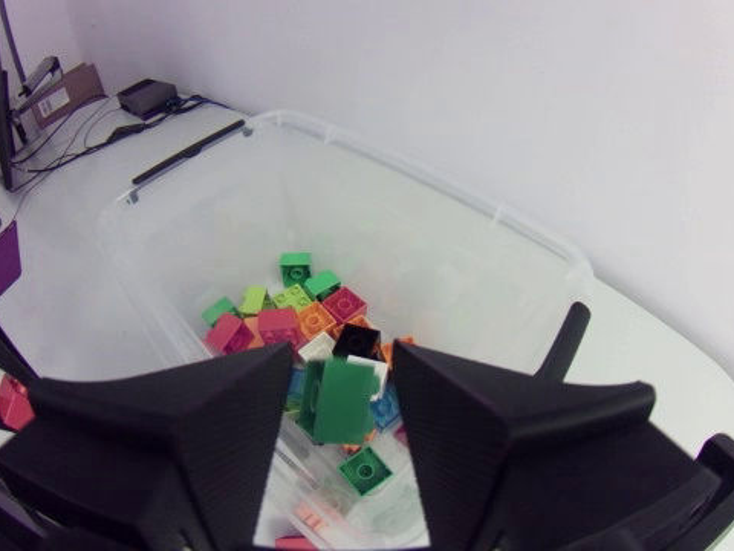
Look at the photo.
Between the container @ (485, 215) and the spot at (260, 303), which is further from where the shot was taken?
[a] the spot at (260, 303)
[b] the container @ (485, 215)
a
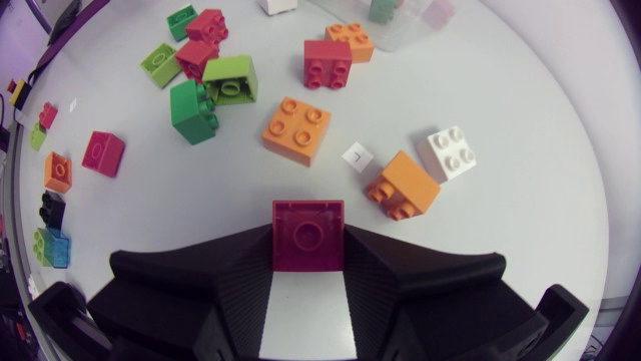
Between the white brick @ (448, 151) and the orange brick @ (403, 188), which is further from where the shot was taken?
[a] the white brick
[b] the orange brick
a
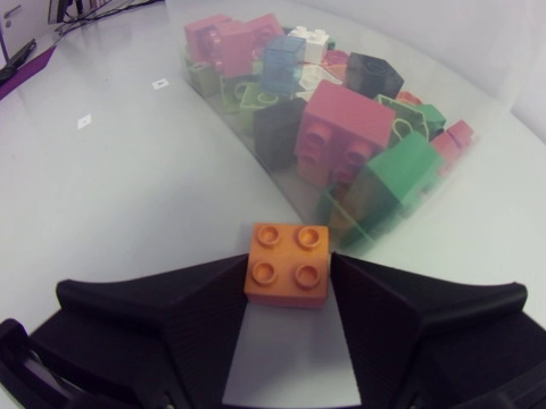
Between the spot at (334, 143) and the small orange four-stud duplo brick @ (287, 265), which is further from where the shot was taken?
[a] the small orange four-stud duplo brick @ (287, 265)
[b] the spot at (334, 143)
a
